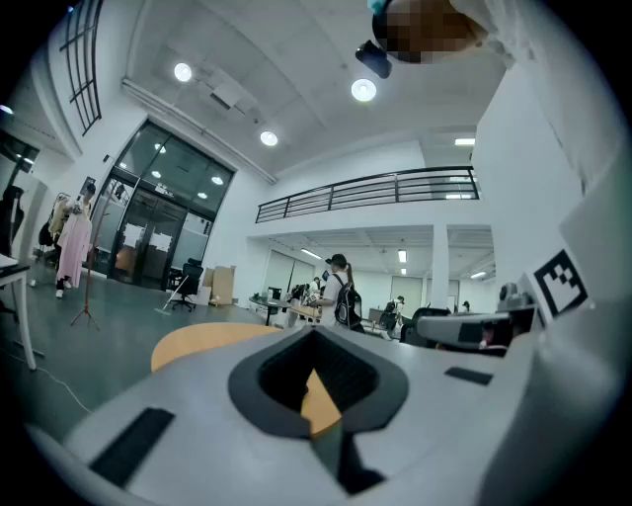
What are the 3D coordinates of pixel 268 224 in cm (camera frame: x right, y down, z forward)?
(-147.2, -86.7, 443.7)

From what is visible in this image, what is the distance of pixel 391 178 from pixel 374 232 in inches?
50.31

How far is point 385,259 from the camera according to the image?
15.252 ft

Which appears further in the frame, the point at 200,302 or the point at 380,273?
the point at 380,273

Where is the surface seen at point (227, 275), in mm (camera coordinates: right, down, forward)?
(-2671, 679, 4110)

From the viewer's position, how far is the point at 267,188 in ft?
17.561

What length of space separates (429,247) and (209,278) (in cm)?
615.8

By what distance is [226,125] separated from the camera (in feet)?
10.216

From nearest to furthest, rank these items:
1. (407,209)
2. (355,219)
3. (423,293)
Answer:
(407,209) → (355,219) → (423,293)

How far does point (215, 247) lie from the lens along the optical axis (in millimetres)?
3940

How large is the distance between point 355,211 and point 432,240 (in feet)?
6.910

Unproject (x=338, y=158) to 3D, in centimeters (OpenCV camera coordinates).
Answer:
(66.0, -278.0, 393.6)

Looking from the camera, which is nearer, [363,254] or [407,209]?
[407,209]

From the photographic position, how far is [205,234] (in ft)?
12.654

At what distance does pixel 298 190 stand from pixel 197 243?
344.3 cm

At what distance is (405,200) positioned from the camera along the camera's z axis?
256.1cm

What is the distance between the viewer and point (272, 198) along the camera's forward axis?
199.06 inches

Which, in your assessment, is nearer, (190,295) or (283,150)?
(190,295)

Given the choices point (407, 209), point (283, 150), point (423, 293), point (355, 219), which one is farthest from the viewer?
point (423, 293)

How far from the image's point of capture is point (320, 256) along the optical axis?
5.886 metres

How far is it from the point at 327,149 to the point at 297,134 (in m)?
0.968

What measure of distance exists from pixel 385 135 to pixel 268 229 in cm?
418.1

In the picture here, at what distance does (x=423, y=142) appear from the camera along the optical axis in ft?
9.151
